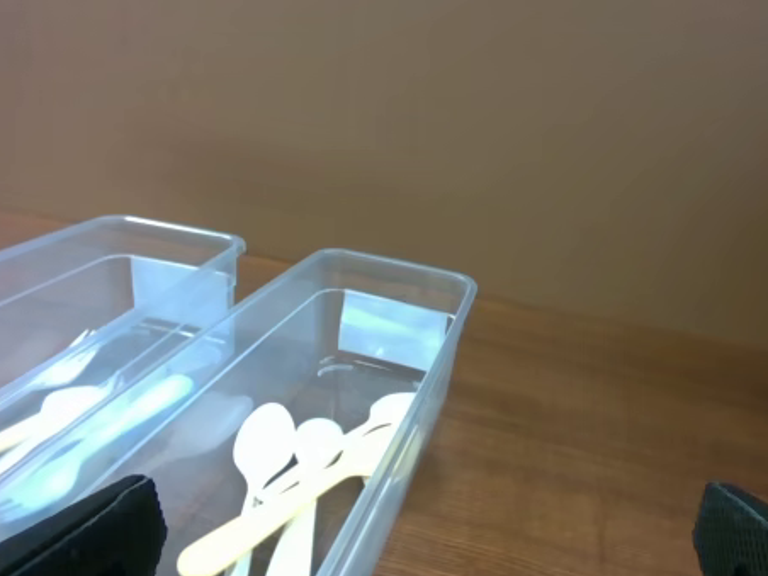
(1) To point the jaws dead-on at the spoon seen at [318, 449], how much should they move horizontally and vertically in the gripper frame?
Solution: The gripper should go 71mm to the left and 159mm down.
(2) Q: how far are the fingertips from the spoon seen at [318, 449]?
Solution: Looks like 272mm.
